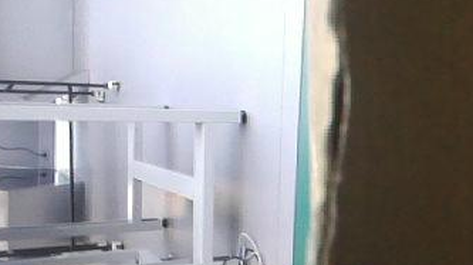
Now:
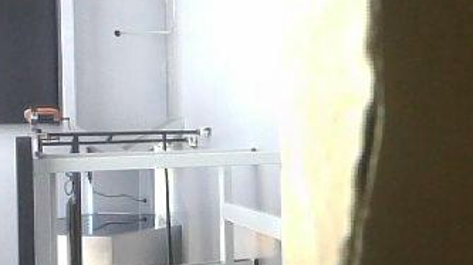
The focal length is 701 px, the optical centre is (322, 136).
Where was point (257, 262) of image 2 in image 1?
[166, 222]
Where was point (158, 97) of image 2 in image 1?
[64, 46]
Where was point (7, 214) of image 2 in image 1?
out of view
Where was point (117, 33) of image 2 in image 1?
out of view
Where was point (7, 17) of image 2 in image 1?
out of view
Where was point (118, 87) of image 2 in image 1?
[20, 33]
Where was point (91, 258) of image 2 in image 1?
out of view
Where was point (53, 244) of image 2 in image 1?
out of view
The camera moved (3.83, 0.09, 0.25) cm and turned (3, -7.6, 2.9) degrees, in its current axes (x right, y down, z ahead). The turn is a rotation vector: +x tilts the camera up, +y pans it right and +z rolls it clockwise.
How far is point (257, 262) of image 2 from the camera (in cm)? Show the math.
Match in image 1: (166, 222)
Lens distortion: small
With the camera's turn undone = (166, 222) rotated by (-3, 7.6, -2.9) degrees = (266, 263)
Shift in x = 266 − 257 = 9 px, too small to triangulate
Estimated depth ≈ 327.3 cm
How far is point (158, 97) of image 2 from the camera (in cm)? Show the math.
Match in image 1: (64, 46)
Lens distortion: small
With the camera's turn undone = (64, 46) rotated by (-3, 7.6, -2.9) degrees = (163, 96)
Shift in x = 163 − 158 = 5 px, too small to triangulate
Estimated depth ≈ 470.0 cm
